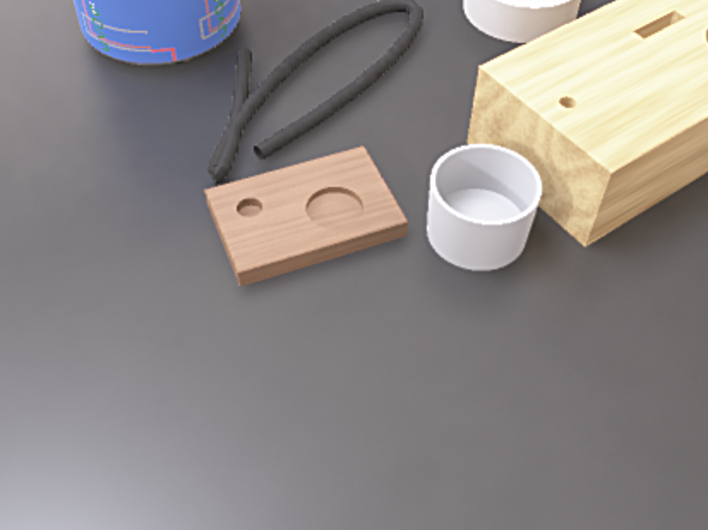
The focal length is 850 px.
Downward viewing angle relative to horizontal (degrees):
52 degrees
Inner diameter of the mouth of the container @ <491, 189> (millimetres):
36 mm
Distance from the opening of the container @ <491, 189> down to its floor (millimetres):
22 mm
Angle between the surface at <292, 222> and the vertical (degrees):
90 degrees
